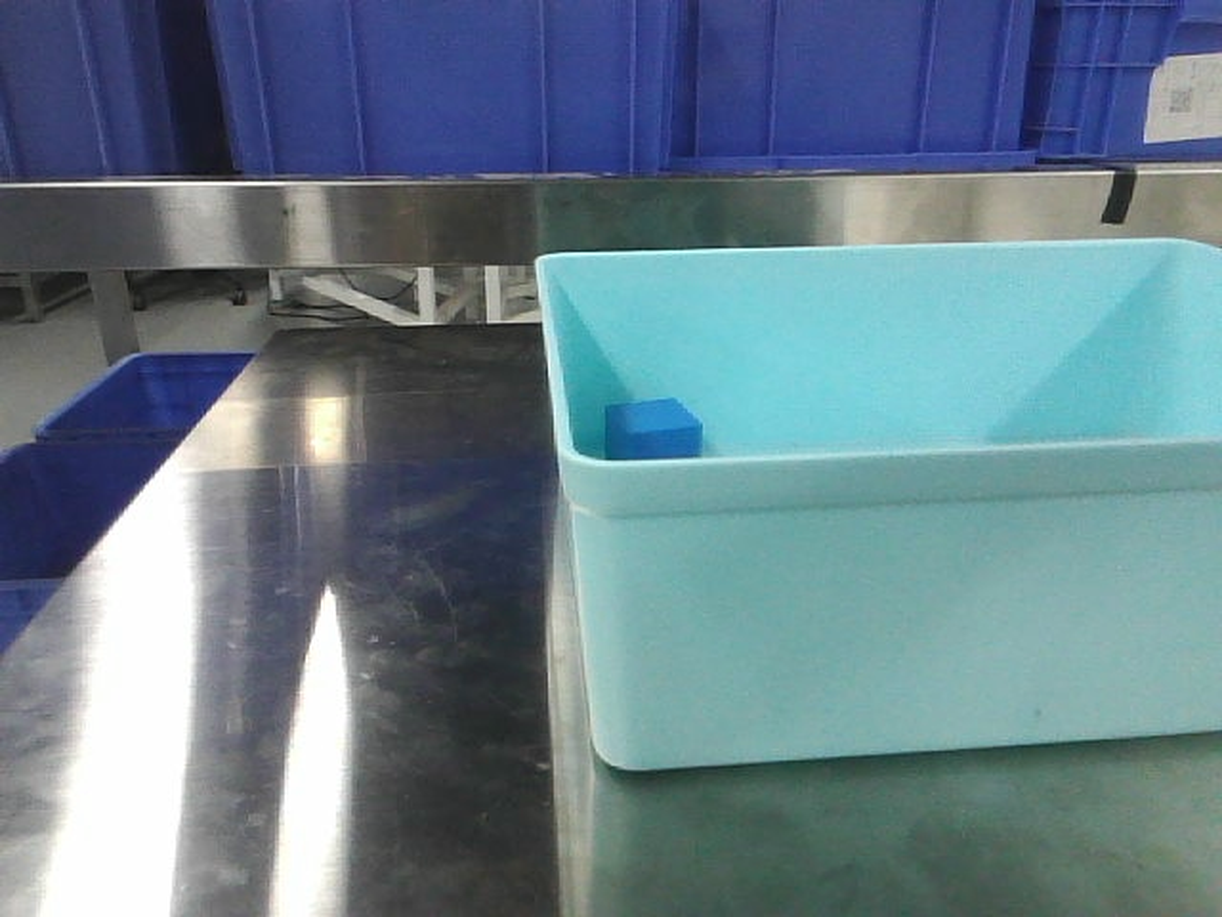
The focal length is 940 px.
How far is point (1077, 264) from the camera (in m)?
0.463
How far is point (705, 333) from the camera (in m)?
0.456
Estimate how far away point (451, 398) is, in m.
0.705
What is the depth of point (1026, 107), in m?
0.881
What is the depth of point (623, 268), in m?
0.446
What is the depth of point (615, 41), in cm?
70.4
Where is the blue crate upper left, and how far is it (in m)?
(84, 83), 0.661 m
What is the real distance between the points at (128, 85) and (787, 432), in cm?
53.2
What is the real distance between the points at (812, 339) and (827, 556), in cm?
23.7
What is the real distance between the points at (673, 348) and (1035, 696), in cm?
24.2
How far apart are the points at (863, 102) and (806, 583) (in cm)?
70.9
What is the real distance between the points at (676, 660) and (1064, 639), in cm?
10.9
